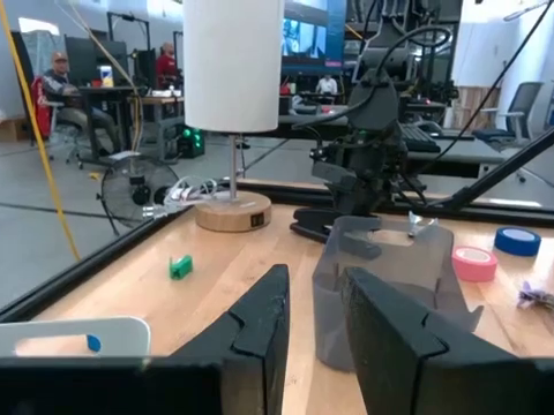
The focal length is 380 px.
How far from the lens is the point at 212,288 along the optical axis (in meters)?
0.460

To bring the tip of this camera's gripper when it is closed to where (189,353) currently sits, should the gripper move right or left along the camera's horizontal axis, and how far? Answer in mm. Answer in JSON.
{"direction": "left", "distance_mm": 25}

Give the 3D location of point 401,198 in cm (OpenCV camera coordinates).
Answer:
(25.2, -1.7, 75.8)

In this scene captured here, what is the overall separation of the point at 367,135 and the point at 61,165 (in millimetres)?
5115

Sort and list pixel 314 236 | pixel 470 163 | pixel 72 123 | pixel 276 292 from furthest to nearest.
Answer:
pixel 72 123 → pixel 470 163 → pixel 314 236 → pixel 276 292

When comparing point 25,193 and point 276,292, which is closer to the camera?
point 276,292

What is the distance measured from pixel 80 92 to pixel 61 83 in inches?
17.91

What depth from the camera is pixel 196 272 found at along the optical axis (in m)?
0.497

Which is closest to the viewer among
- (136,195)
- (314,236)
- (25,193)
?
(314,236)

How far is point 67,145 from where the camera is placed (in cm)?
532.8

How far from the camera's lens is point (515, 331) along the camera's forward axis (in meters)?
0.386

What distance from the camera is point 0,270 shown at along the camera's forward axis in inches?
87.82

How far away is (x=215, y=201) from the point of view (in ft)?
2.206

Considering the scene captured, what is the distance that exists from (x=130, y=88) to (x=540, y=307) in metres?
4.506

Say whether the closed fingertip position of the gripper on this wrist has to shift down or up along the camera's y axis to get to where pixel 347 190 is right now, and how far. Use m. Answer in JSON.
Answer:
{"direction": "up", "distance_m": 0.044}

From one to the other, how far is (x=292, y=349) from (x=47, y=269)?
238.2cm

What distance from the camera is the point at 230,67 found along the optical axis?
1.807 ft

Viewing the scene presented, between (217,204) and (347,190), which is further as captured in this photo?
(217,204)

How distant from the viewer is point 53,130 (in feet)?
16.442

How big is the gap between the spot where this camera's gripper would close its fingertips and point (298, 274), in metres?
0.397

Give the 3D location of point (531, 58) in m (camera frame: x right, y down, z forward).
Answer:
(2.990, -1.755, 4.347)

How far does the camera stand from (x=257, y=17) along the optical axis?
21.14 inches

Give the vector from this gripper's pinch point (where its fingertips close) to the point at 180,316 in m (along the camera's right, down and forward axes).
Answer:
(-0.115, 0.098, 0.294)

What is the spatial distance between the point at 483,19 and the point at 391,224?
187.63 inches

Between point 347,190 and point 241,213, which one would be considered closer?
point 347,190

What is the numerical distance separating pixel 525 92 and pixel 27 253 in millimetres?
5039

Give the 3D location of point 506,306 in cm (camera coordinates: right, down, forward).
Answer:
(27.0, 11.6, 43.4)
